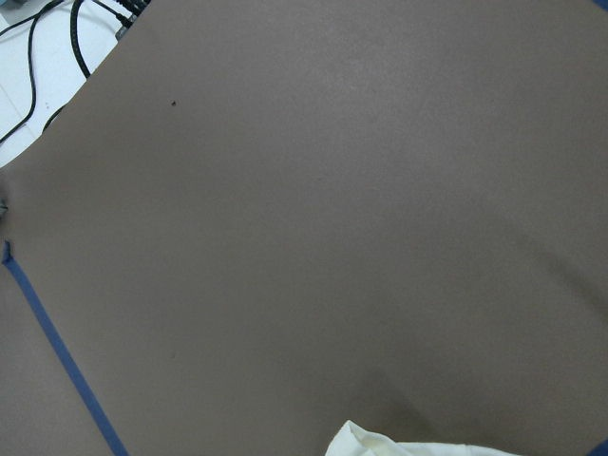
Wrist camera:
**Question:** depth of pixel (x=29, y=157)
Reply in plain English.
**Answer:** Seen from the camera, pixel (x=29, y=157) lies at a depth of 35.7 cm.

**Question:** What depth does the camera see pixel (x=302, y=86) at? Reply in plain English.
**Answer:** Pixel (x=302, y=86) has a depth from the camera of 28.3 cm.

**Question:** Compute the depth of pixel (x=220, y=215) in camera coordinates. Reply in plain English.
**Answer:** From the lens, pixel (x=220, y=215) is about 29.2 cm away.

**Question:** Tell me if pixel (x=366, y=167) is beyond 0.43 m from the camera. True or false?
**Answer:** False

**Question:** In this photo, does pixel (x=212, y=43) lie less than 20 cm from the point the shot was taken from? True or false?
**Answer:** False

